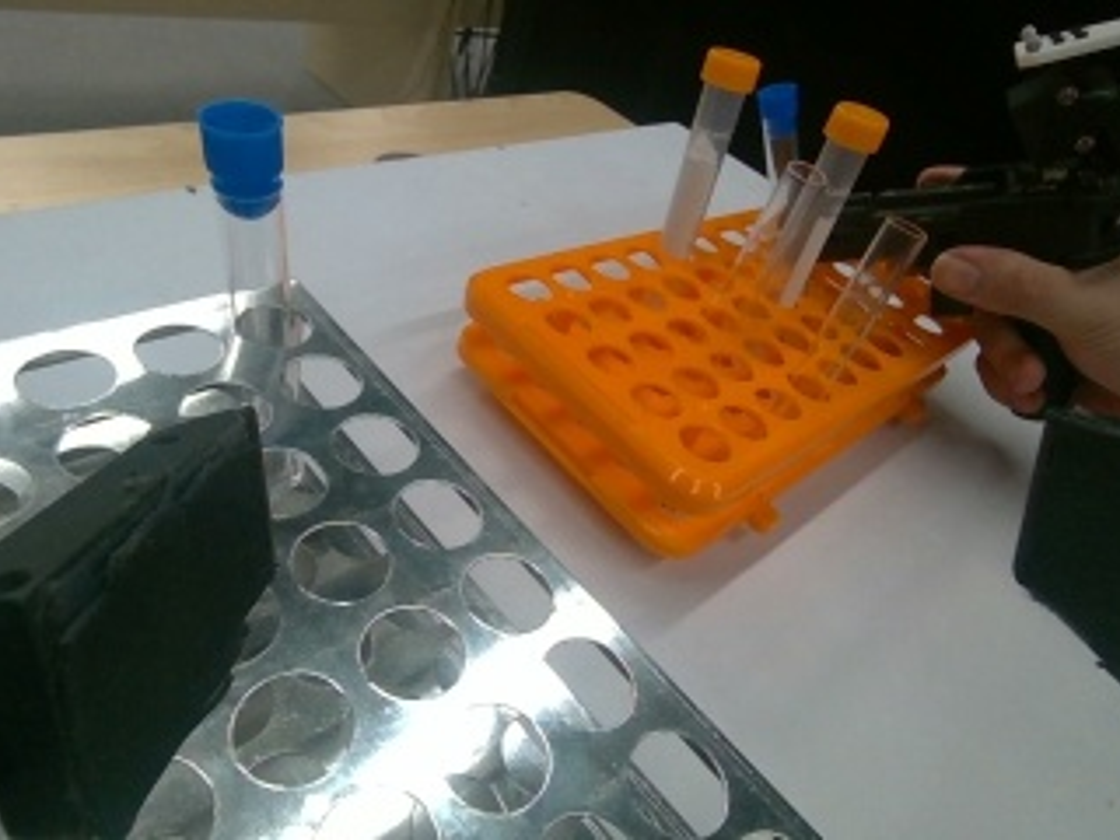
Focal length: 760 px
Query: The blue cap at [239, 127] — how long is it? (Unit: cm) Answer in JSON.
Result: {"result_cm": 2.3}
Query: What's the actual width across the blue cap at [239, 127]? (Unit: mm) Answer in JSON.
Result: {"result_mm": 15}
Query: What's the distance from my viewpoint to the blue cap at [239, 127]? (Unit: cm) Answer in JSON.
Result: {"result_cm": 15.7}
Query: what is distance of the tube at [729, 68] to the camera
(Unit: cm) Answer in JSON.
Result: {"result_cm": 28.9}
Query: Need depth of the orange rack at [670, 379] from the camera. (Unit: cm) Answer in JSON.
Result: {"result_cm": 26.7}
